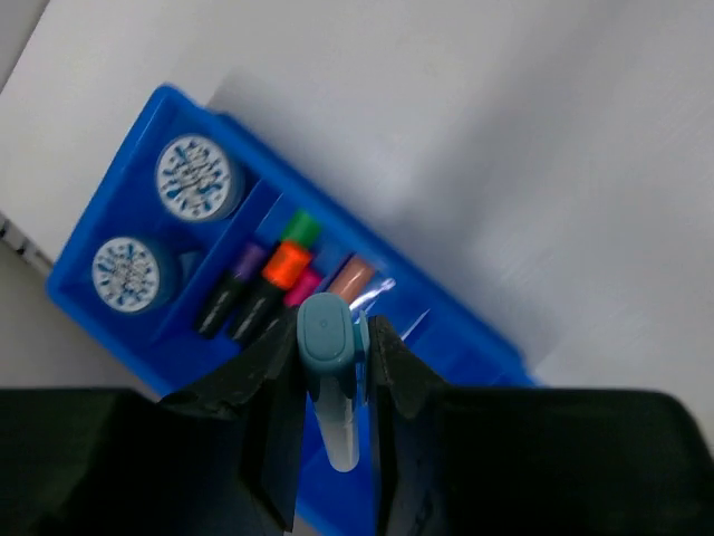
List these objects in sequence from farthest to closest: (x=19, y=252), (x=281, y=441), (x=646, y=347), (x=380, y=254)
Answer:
(x=19, y=252) > (x=646, y=347) > (x=380, y=254) > (x=281, y=441)

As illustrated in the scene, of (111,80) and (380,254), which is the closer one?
(380,254)

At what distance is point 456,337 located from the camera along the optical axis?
0.37 meters

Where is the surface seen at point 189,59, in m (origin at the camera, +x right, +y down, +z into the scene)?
(-0.148, -0.186, 0.382)

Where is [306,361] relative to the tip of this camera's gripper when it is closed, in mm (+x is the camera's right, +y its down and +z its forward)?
(-7, 6, -37)

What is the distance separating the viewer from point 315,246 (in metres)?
0.38

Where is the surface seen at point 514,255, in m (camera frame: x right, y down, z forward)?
(0.128, -0.014, 0.354)

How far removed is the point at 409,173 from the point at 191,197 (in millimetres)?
172

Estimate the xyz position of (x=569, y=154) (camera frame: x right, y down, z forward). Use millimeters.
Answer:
(163, -90, 334)

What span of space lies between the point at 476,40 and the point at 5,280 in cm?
50.7

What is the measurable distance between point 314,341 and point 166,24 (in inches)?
15.31

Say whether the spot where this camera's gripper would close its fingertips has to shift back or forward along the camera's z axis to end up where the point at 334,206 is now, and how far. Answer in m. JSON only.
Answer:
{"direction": "forward", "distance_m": 0.213}

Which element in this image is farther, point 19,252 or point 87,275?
point 19,252

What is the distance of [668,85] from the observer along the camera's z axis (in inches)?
12.33

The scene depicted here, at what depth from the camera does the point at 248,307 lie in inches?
14.64

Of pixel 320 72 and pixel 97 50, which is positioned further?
pixel 97 50

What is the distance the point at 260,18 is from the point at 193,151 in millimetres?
139

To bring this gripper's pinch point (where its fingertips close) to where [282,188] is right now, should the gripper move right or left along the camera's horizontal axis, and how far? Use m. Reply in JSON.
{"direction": "left", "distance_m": 0.044}

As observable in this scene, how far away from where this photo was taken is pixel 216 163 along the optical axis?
312 mm

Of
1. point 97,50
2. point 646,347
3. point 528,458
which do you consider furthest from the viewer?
point 97,50

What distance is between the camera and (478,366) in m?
0.37

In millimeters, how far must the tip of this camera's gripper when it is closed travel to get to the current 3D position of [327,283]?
227

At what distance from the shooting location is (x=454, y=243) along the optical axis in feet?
1.19

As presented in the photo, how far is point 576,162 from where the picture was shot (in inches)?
13.14

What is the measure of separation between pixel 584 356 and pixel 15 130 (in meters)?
0.57

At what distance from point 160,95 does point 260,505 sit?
30.5 cm

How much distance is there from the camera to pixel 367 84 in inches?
13.98
